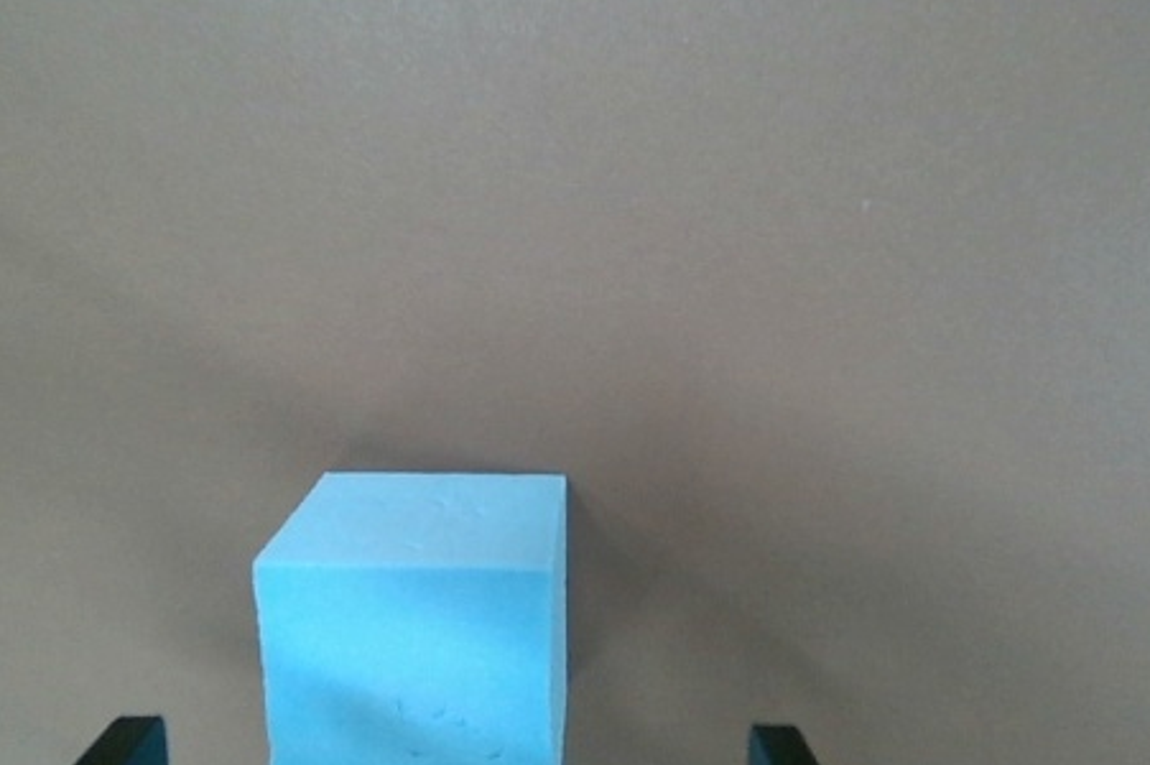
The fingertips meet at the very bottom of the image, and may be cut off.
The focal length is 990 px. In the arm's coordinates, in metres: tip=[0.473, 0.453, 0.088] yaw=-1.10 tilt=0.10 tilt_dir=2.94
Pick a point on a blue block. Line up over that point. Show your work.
Blue block: at (416, 656)
Spot straight below the gripper: (485, 655)
Gap right in the picture: about -0.014 m
Gap up in the picture: about -0.001 m
Picture right, in the arm's axes = (cos(yaw), sin(yaw)) = (cos(-1.10), sin(-1.10)) = (0.454, -0.891)
Picture up, in the arm's axes = (-sin(yaw), cos(yaw)) = (0.891, 0.454)
Move = gap right * picture right + gap up * picture up = -0.014 * (0.454, -0.891) + (-0.001) * (0.891, 0.454) = (-0.007, 0.012) m
Target = tip + move = (0.473, 0.453) + (-0.007, 0.012) = (0.466, 0.465) m
Length of the move = sqrt((-0.007)^2 + 0.012^2) = 0.014 m
Lined up before the move (within 0.02 m)? 0.014 < 0.02, so yes
